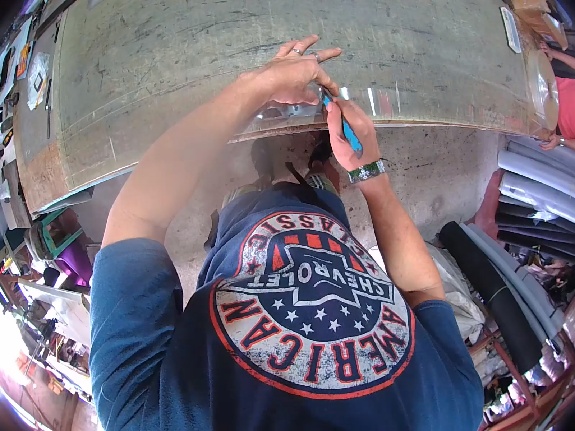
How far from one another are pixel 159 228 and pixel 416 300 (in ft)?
1.227

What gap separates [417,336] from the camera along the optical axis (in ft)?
0.625

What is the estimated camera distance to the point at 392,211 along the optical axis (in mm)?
313

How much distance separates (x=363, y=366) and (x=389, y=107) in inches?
16.88

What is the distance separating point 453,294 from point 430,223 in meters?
0.733

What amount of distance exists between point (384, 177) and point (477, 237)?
6.349ft

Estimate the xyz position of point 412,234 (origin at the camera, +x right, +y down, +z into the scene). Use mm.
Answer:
(196, 31, 308)

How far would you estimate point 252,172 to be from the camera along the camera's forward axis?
119.7cm

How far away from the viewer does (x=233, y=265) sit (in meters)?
0.305

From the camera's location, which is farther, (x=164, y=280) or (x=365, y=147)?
(x=365, y=147)

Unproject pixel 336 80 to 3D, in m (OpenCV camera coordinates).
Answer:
(0.089, -0.245, 0.341)

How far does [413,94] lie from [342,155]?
245 millimetres

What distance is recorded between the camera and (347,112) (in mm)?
293

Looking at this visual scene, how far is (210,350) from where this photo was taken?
0.503ft

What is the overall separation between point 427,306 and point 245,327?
261 mm

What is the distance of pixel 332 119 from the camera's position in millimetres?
304

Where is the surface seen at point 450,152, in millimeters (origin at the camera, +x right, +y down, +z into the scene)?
(1186, -459, 1242)

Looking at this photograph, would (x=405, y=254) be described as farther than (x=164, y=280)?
Yes

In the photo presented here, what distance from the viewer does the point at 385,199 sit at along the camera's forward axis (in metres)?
0.315

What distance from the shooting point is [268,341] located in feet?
0.550
